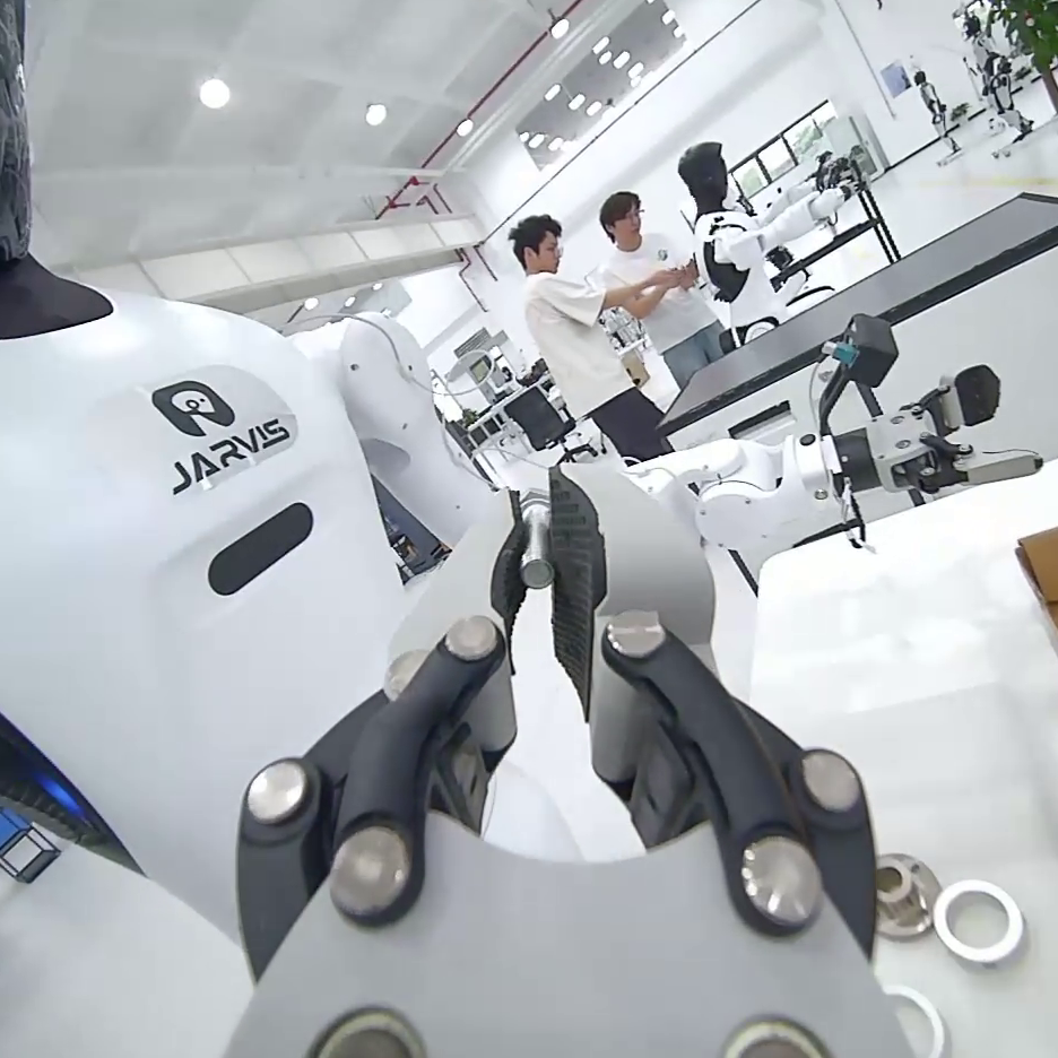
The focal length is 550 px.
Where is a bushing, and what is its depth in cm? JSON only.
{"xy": [896, 908], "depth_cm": 33.5}
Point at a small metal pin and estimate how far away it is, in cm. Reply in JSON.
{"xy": [535, 541], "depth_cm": 12.1}
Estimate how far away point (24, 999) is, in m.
2.37
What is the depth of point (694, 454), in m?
0.55
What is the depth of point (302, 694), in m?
0.30
